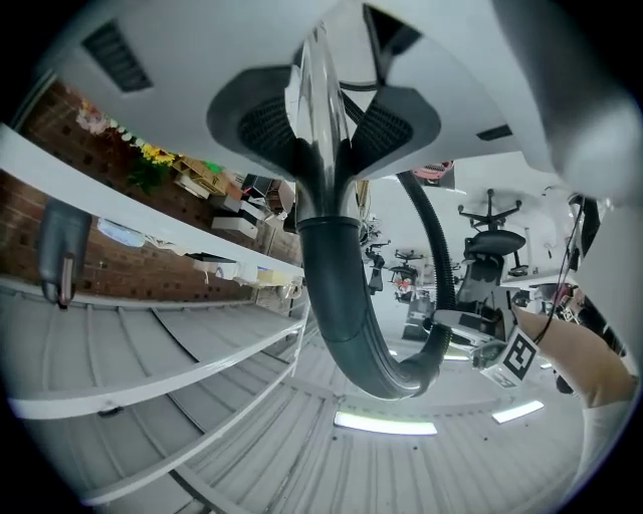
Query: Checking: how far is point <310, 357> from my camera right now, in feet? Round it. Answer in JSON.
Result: {"estimate_ft": 11}
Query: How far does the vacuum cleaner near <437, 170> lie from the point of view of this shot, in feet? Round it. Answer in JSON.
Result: {"estimate_ft": 2}
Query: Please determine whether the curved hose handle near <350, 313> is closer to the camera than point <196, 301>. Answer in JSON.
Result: {"estimate": true}
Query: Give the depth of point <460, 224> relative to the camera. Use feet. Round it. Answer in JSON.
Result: {"estimate_ft": 5}
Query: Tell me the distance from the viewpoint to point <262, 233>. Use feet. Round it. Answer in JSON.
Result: {"estimate_ft": 5}
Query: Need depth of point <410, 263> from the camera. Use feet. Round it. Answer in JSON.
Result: {"estimate_ft": 12}
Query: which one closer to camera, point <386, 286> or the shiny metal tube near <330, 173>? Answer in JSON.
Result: {"estimate": "shiny metal tube near <330, 173>"}
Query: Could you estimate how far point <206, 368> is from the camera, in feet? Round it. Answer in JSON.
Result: {"estimate_ft": 1}
